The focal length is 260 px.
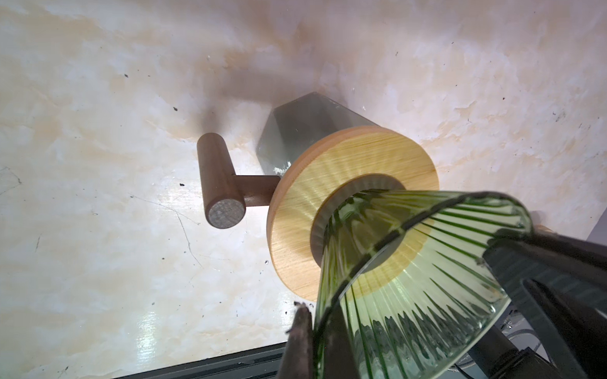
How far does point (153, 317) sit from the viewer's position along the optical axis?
0.256 meters

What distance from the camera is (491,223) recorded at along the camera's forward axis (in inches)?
4.23

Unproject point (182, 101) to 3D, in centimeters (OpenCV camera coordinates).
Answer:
(-8.5, -5.9, 18.5)

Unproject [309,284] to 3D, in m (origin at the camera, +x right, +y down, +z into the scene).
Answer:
(0.004, 0.049, 0.146)

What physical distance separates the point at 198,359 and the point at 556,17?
50.8 cm

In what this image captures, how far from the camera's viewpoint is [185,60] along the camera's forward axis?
0.175 meters

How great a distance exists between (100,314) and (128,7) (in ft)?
0.759

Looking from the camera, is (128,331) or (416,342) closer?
(416,342)

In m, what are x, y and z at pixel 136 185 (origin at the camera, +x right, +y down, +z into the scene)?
(-0.125, -0.003, 0.200)

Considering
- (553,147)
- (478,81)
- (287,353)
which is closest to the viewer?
(287,353)

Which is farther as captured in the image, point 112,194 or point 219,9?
point 112,194

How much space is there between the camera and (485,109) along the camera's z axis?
0.269 metres

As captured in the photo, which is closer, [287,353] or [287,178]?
[287,353]

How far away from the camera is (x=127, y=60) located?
16.6 centimetres

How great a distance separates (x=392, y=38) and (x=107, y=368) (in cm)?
39.4

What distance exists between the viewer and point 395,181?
0.135 meters

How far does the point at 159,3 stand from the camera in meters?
0.158

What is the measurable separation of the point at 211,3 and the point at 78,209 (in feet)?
0.545

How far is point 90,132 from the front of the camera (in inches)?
6.98

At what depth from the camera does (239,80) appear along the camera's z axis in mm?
189

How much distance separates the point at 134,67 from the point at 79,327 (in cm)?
21.4

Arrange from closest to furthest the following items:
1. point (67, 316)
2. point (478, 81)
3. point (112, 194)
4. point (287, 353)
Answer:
point (287, 353) → point (112, 194) → point (67, 316) → point (478, 81)
